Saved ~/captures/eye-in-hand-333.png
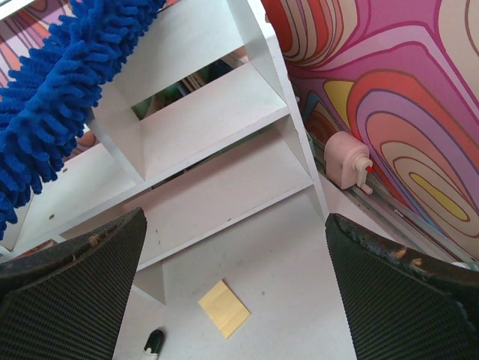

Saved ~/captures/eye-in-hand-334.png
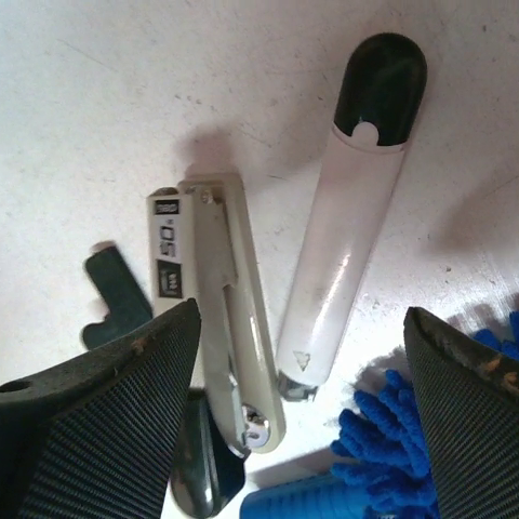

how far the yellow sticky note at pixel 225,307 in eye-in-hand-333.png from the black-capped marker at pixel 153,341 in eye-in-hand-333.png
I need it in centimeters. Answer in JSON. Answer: {"value_cm": 12.3}
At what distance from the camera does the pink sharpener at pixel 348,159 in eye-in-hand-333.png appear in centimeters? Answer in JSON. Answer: {"value_cm": 48.9}
